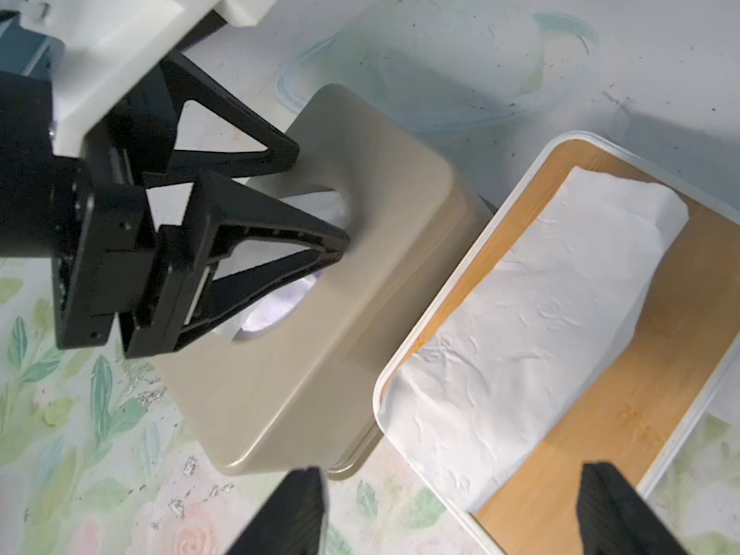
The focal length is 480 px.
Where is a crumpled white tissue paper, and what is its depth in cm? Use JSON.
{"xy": [537, 316], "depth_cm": 18.3}
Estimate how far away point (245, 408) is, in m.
0.23
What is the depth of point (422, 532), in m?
0.27
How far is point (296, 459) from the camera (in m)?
0.25
